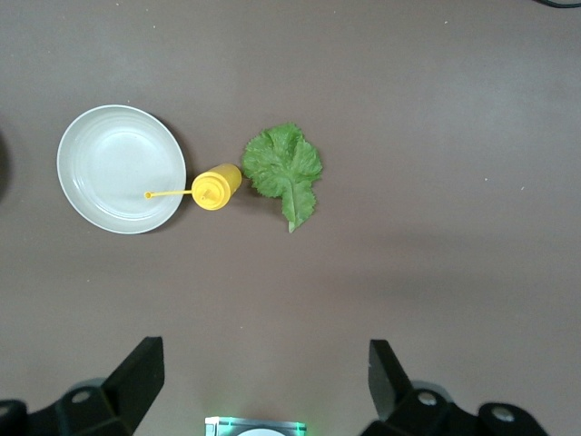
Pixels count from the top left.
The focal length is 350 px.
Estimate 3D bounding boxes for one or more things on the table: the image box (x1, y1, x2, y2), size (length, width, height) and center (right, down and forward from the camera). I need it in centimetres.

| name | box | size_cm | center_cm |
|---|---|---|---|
| yellow sauce bottle | [192, 164, 241, 211] | [4.7, 4.4, 15.5] | [-9.4, -5.1, 49.4] |
| white plate | [57, 105, 186, 234] | [19.3, 18.9, 2.3] | [-26.2, -7.4, 55.4] |
| green leaf | [242, 124, 322, 233] | [14.9, 11.0, 2.1] | [-0.3, -7.2, 55.9] |

